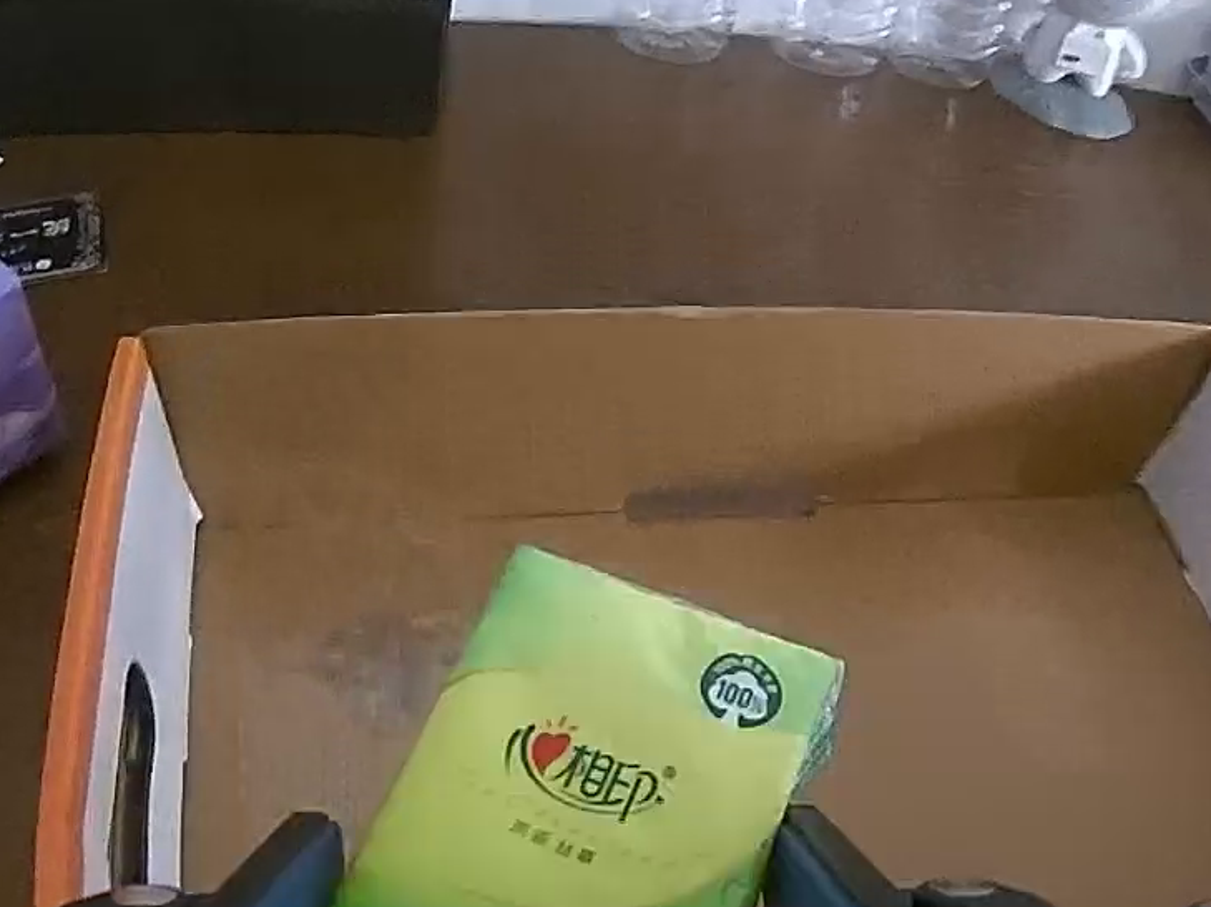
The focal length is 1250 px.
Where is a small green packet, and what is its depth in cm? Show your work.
Location: (554, 882)
Edges: (401, 770), (755, 900)
Size in the image = √((755 − 401)² + (900 − 770)²) = 377 px
True size ≈ 4.7 cm
Depth = focal length × true size / size in the image = 1250 × 4.7 / 377 = 15.6 cm
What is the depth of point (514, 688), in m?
0.16
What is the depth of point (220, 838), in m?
0.28
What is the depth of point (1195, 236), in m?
0.53
